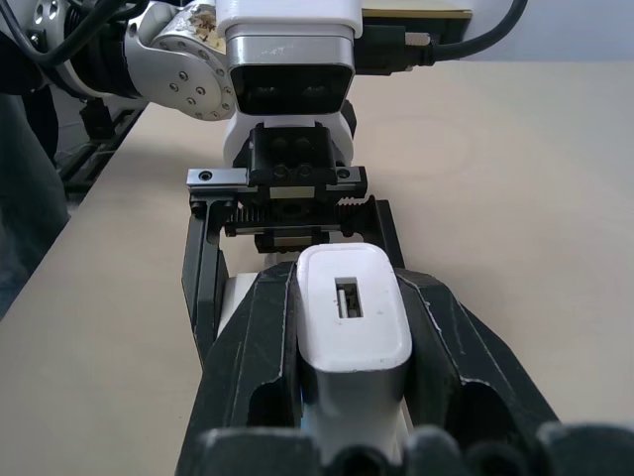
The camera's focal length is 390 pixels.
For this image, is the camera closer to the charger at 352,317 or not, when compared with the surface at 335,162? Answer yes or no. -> yes
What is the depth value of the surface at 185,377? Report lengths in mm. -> approx. 155 mm
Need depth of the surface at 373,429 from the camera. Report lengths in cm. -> approx. 7.9 cm
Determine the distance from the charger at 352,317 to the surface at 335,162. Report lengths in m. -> approx. 0.112 m
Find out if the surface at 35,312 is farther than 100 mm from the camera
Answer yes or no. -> yes
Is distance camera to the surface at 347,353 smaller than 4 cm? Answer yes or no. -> no
